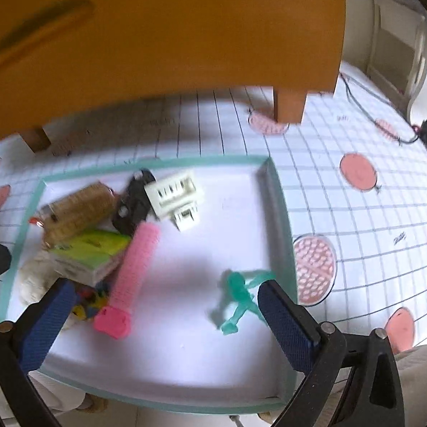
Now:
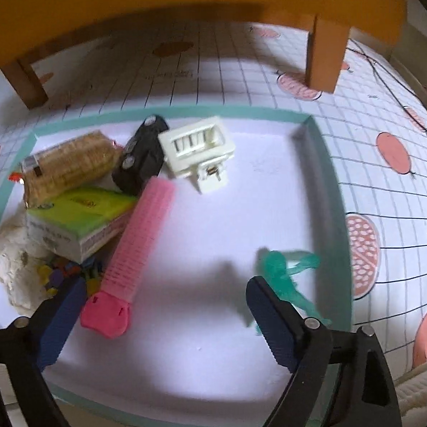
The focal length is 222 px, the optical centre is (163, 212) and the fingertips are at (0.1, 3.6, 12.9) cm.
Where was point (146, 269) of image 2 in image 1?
[140, 289]
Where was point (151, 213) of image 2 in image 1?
[142, 248]
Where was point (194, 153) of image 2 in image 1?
[174, 199]
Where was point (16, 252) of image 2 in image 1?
[39, 281]
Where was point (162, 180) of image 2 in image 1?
[149, 223]
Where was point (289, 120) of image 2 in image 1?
[252, 162]
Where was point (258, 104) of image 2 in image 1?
[229, 147]
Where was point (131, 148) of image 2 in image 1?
[124, 200]
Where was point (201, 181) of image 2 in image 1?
[178, 223]
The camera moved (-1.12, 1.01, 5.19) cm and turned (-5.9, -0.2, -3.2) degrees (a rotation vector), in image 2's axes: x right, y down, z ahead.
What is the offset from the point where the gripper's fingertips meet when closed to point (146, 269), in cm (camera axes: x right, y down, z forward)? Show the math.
In image 1: (140, 289)
Lens distortion: small
With the camera's turn undone = (140, 289) rotated by (5.9, 0.2, 3.2) degrees = (138, 263)
Shift in x = 138 - 146 = -8 px, too small to triangulate
Depth ≈ 14.5 cm
Right of the camera = (x - centre x) · depth / focal length = (146 - 163) · 14.5 / 222 = -1.1 cm
Down from the camera = (y - centre y) · depth / focal length = (269 - 212) · 14.5 / 222 = 3.7 cm
Offset = (right, down, depth) - fingertips = (-1.1, 3.7, 14.5) - (0.1, 3.6, 12.9) = (-1.2, 0.1, 1.6) cm
Between the fingers? maybe
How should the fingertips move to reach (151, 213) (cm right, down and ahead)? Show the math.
In image 1: (142, 248)
Lens distortion: too large to triangulate
Depth ≈ 13.5 cm
Right of the camera = (x - centre x) · depth / focal length = (151 - 163) · 13.5 / 222 = -0.7 cm
Down from the camera = (y - centre y) · depth / focal length = (213 - 212) · 13.5 / 222 = 0.1 cm
Offset = (right, down, depth) - fingertips = (-0.7, 0.1, 13.5) - (0.1, 3.6, 12.9) = (-0.8, -3.5, 0.6) cm
Between the fingers? no
